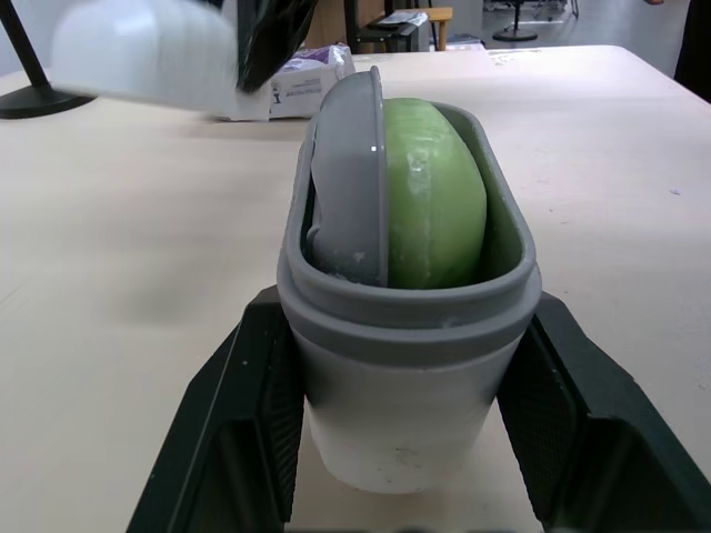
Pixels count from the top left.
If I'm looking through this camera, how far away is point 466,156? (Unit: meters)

around 0.074 metres

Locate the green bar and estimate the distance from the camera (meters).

433,210, 0.067 metres

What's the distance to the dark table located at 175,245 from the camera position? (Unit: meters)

I don't see a dark table.

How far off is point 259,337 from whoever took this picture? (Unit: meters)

around 0.070 metres

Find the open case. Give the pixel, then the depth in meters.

407,366, 0.060 metres

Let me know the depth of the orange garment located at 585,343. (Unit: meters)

I can't spot any orange garment.

